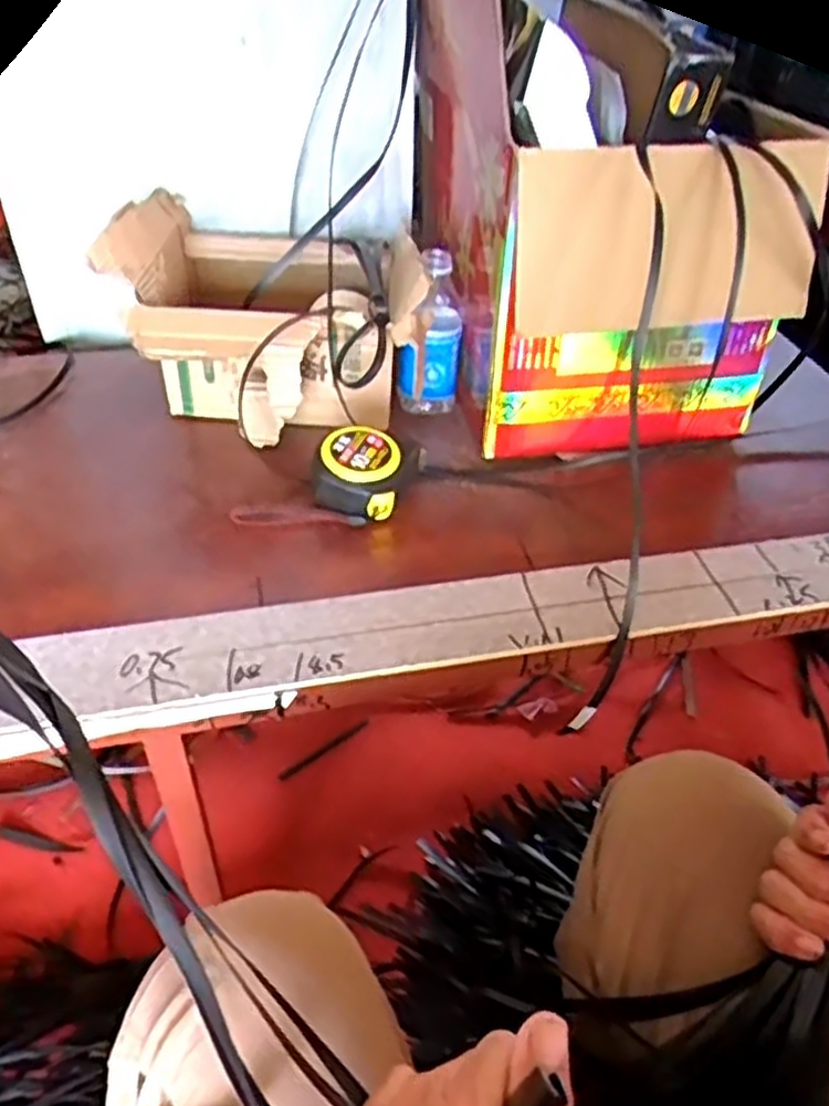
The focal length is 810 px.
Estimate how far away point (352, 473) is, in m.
0.689
